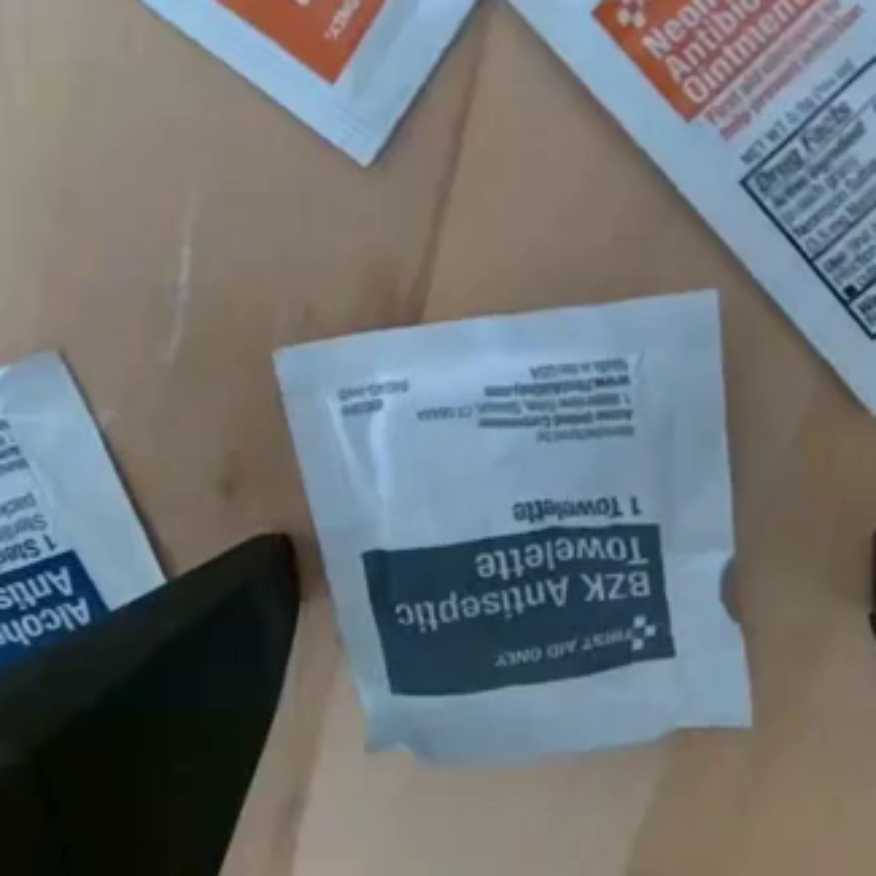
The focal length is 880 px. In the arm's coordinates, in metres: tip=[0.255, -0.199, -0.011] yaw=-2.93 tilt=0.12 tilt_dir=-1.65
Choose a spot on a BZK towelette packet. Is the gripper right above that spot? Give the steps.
BZK towelette packet: at (518, 526)
Going straight down, the gripper lands at: (591, 578)
Gap right in the picture ≈ -0.009 m
Gap up in the picture ≈ 0.008 m
Picture right, in the arm's axes = (cos(yaw), sin(yaw)) = (cos(-2.93), sin(-2.93)) = (-0.978, -0.210)
Picture up, in the arm's axes = (-sin(yaw), cos(yaw)) = (0.210, -0.978)
Move = gap right × picture right + gap up × picture up = -0.009 × (-0.978, -0.210) + 0.008 × (0.210, -0.978) = (0.010, -0.006) m
Target = tip + move = (0.255, -0.199) + (0.010, -0.006) = (0.265, -0.205) m
Distance to move = √(0.010² + (-0.006)²) = 0.012 m
Lined up (within 0.02 m)? 0.012 < 0.02, so yes
